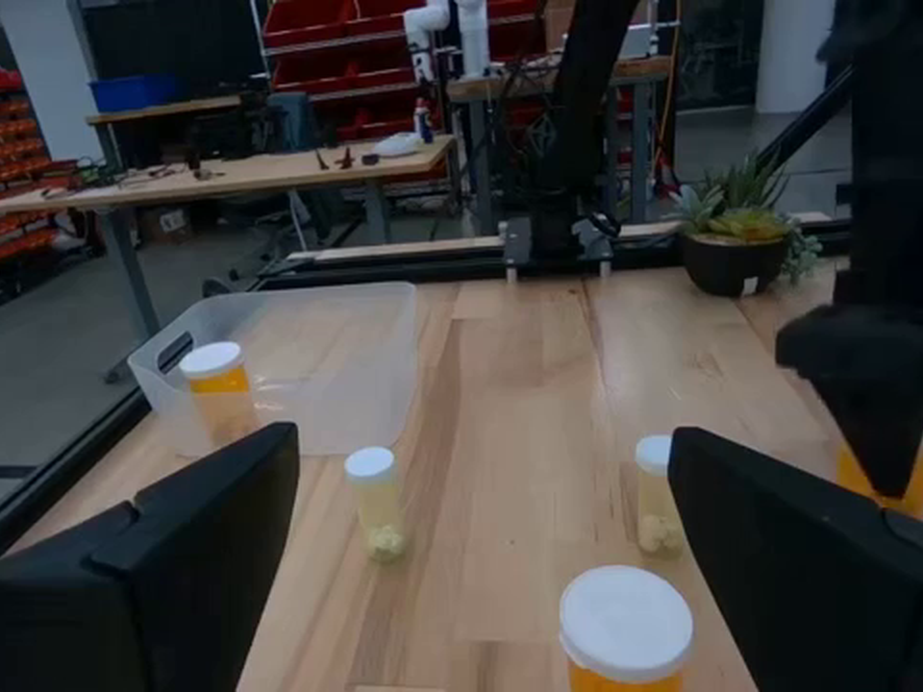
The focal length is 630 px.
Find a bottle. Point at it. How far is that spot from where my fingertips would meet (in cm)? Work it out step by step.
Where the fingertips would meet: at (498, 461), depth ~ 11.0 cm
Bottle: at (625, 625), depth ~ 21.3 cm
Forward = object depth - fingertip depth = 21.3 - 11.0 = 10.3 cm
Right of the fingertips ~ 5.4 cm
Down from the fingertips ~ 7.5 cm
Total distance = sqrt(forward**2 + right**2 + down**2) = sqrt(10.3**2 + 5.4**2 + 7.5**2) = 13.8 cm
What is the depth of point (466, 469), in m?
0.41
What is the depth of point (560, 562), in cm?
33.1
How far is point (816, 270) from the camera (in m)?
0.64
